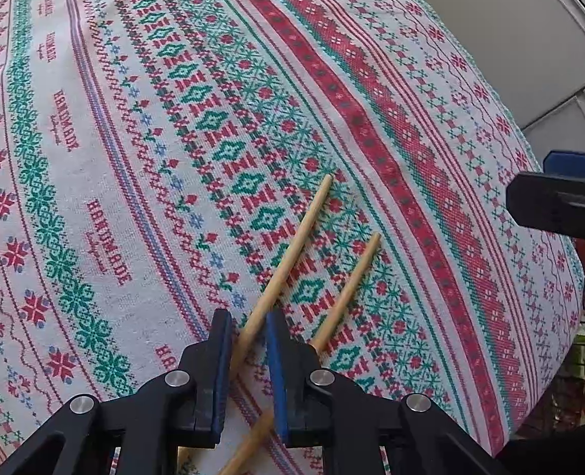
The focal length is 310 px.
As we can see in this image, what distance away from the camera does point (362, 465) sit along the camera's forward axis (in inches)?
2.01

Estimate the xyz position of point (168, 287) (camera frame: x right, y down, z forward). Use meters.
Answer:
(-0.049, 0.020, 0.118)

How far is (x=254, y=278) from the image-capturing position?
0.127 metres

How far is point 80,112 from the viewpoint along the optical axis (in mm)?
120

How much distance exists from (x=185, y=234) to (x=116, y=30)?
0.433 ft

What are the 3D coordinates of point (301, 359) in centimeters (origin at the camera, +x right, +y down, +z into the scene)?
(0.3, 3.7, 9.1)

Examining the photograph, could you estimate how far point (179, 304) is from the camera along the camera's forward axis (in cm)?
11.8

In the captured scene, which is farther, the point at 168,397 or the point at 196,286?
the point at 196,286

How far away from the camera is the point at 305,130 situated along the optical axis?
14.4 centimetres

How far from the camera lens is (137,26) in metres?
0.135

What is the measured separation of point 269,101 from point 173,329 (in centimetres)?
11.3

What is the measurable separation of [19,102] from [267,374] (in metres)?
0.192

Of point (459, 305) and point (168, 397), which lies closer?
point (168, 397)

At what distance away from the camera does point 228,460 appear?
110 millimetres

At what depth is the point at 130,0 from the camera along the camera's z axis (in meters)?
0.137

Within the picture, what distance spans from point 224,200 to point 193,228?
0.69 inches
